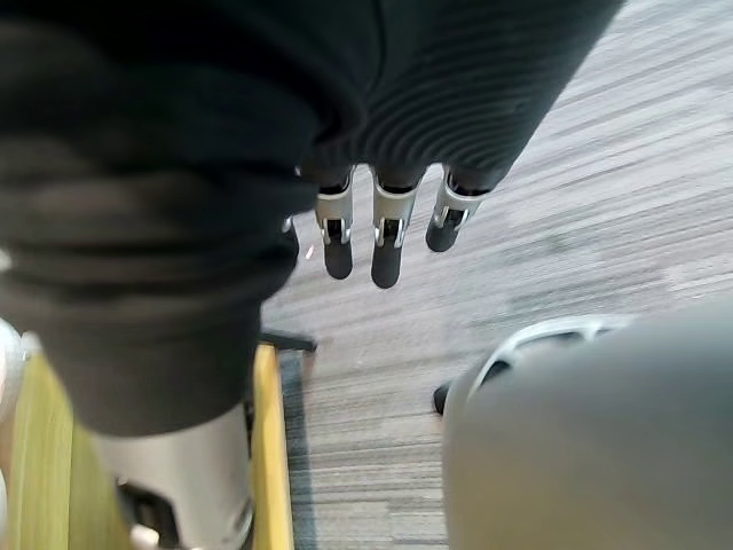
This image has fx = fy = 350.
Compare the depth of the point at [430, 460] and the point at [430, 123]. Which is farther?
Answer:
I'd go with the point at [430, 460].
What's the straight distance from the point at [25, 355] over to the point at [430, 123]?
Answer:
About 331 mm.
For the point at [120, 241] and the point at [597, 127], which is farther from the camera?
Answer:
Looks like the point at [597, 127].
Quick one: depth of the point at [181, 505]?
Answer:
I'd estimate 62 mm.
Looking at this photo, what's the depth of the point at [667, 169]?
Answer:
About 474 mm from the camera.
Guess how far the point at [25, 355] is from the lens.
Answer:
Somewhere near 253 mm.
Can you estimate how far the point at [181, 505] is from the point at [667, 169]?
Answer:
Just about 653 mm.
